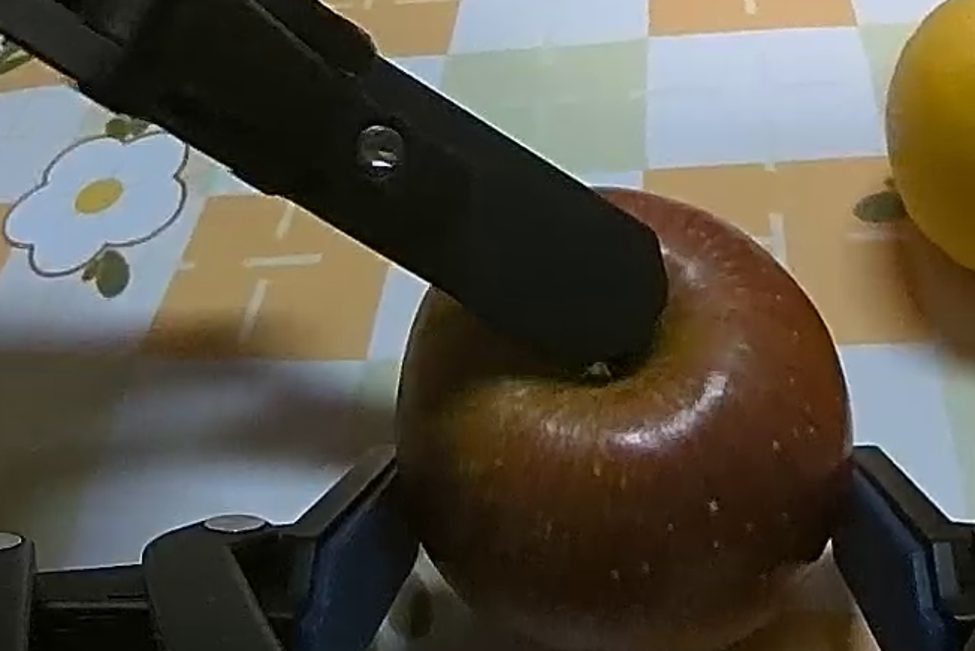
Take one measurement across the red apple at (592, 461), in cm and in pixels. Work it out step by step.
Physical size ≈ 5.4 cm
Endpoints: (429, 555), (825, 329)
Size in the image = √((825 - 429)² + (555 - 329)²) = 456 px
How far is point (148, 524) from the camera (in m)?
0.194
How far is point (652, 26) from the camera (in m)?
0.301
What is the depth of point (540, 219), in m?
0.121
